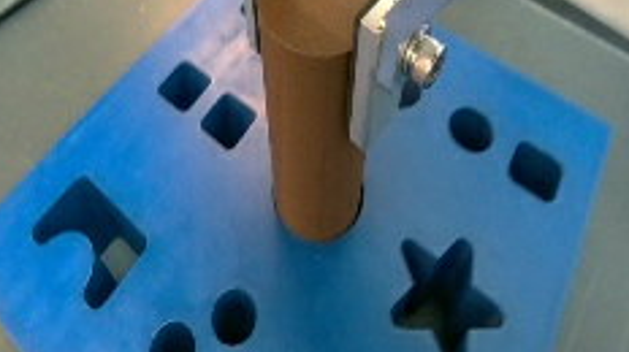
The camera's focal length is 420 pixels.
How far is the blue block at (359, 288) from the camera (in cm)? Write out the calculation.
Real size ≈ 24.5 cm
Edge pixels: (20, 186), (552, 347)
Size in the image = √((552 − 20)² + (347 − 186)²) = 556 px
Depth = focal length × real size / size in the image = 420 × 24.5 / 556 = 18.5 cm
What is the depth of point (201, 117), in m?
0.22
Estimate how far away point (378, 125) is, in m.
0.13
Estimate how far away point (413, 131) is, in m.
0.22
